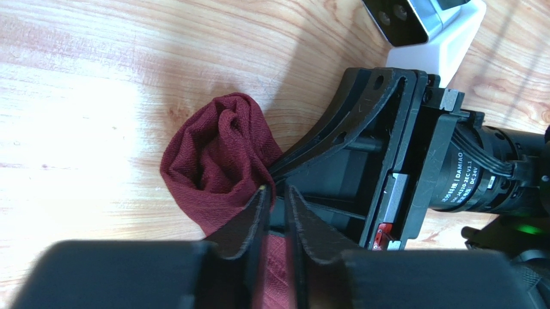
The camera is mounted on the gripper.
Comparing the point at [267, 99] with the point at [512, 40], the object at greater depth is the point at [512, 40].
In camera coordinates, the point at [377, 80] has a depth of 13.9 cm.
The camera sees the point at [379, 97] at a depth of 13.1 cm.
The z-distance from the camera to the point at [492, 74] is 24.2 cm.
